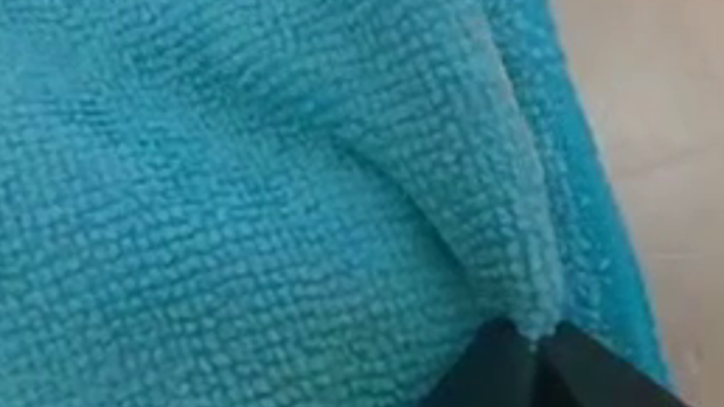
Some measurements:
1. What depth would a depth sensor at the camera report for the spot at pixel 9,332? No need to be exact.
11 cm.
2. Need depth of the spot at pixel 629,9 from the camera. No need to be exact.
11 cm.
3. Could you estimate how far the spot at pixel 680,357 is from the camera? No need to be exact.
11 cm.
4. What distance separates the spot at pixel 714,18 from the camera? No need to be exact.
11 cm.
